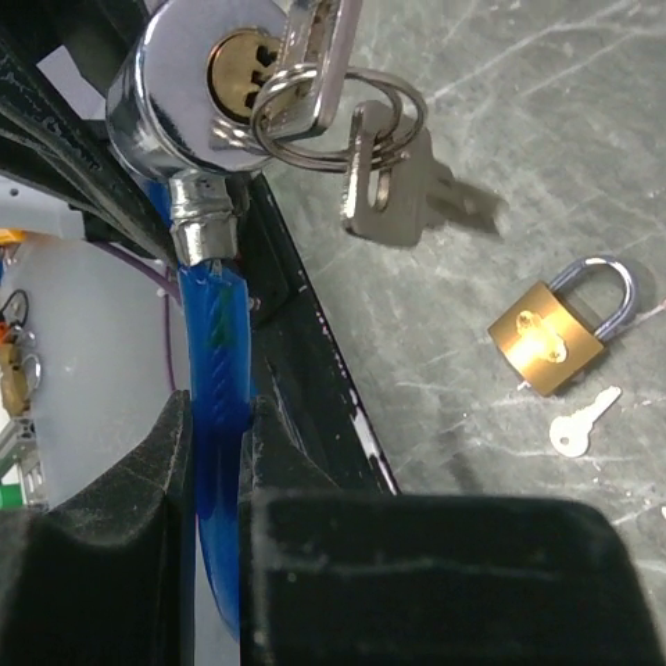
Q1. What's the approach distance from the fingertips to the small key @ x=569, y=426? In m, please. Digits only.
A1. 0.081

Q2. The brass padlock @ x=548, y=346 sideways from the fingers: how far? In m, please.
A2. 0.156 right

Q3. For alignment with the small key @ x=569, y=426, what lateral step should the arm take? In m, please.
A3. 0.169 right

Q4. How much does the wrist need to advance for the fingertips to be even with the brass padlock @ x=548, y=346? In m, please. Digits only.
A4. 0.111

